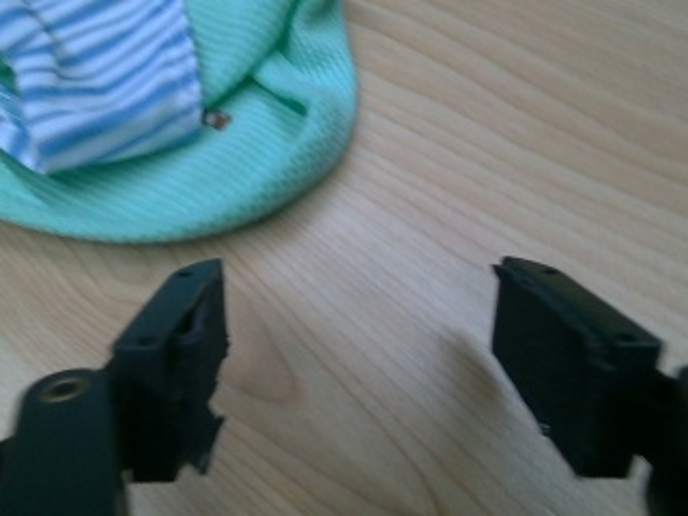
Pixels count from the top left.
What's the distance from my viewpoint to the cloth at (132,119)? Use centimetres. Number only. 12.9
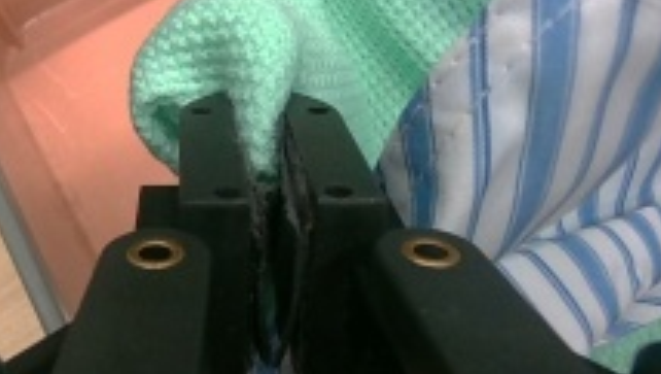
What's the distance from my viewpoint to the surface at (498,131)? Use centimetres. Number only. 9.9
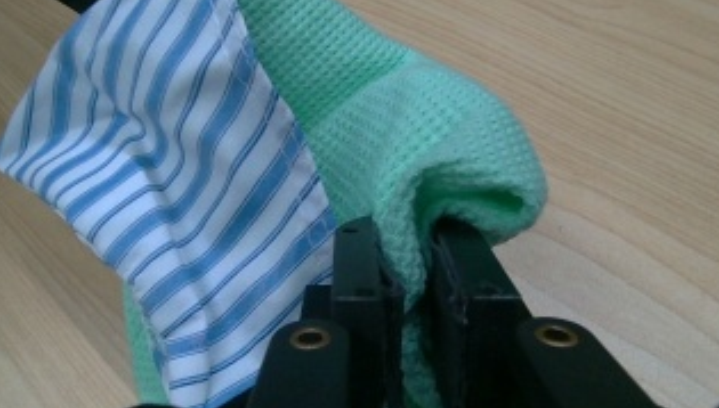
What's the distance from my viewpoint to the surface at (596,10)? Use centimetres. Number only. 22.7
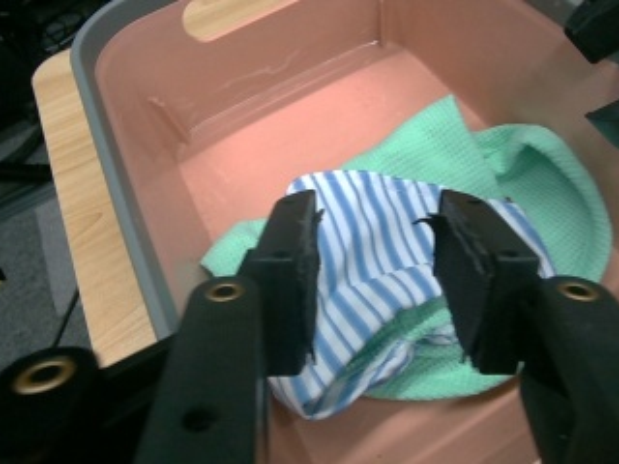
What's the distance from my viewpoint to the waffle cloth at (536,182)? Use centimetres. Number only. 20.6
